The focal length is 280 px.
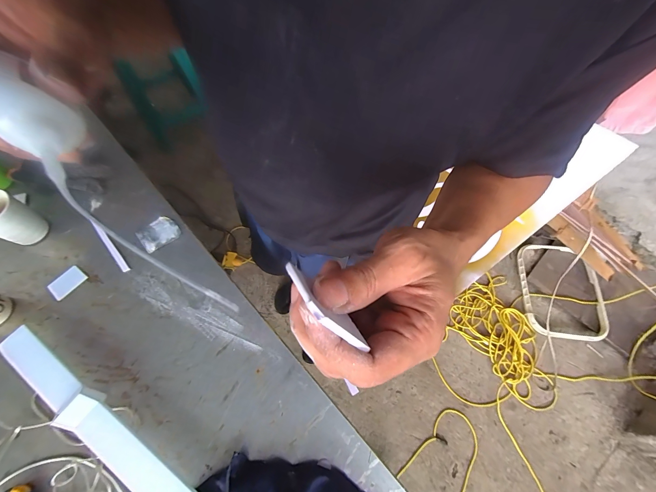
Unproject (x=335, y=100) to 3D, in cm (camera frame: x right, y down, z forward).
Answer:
(0.6, -11.0, 21.3)

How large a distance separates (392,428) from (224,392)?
917 mm

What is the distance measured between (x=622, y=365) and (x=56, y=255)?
6.616 feet

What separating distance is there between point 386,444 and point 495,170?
1167 millimetres

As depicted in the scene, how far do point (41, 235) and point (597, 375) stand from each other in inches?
76.87

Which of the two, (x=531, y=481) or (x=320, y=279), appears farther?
(x=531, y=481)

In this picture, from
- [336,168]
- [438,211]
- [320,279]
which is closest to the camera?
[320,279]

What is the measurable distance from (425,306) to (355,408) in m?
1.17

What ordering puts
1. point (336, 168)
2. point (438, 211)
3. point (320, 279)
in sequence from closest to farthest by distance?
1. point (320, 279)
2. point (438, 211)
3. point (336, 168)

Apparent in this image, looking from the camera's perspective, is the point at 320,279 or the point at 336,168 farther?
the point at 336,168

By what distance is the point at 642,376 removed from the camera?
4.002 feet

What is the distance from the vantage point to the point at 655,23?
0.465 ft

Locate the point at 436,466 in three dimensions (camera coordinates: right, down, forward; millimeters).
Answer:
(409, 832, 1060)

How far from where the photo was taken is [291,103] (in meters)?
0.24

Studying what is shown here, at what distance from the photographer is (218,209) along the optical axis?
4.731 ft

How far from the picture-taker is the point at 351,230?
390 mm

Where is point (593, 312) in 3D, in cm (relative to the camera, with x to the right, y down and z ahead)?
(124.5, 31.0, 132.2)

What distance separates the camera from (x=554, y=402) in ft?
3.84

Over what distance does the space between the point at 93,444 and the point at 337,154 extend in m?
0.53

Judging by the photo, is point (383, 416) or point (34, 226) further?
point (383, 416)

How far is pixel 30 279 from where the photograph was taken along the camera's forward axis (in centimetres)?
52.1

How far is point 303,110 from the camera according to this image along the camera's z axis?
9.45 inches

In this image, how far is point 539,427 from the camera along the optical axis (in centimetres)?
112.4
